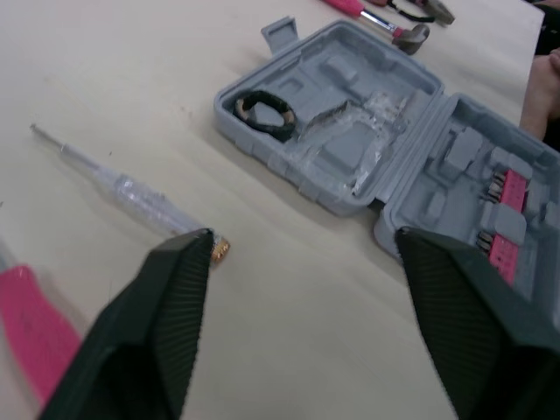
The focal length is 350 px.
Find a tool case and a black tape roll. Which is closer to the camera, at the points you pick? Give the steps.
Tool case: at (380, 136), depth ≈ 25.9 cm
Black tape roll: at (248, 100), depth ≈ 23.2 cm
Compare the depths: 23.2 < 25.9
Answer: black tape roll
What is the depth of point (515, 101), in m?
0.379
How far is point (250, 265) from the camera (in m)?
0.179
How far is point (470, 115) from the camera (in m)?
0.304
